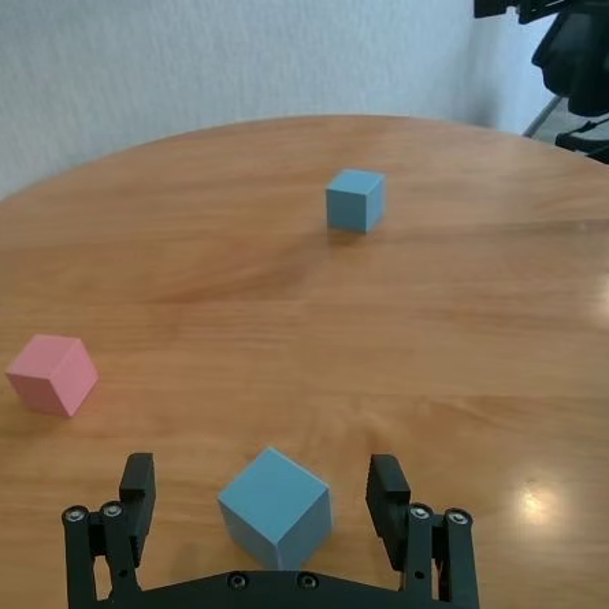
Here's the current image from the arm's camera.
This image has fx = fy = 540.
The physical width of the light blue block at (274, 508) comes out to 1.7 inches.
Between the light blue block at (274, 508) and the black office chair, the nearer to the camera turns out to be the light blue block.
The width across the pink block at (52, 374) works out to 1.6 inches.
The distance from the pink block at (52, 374) to the light blue block at (274, 508) is 5.4 inches.
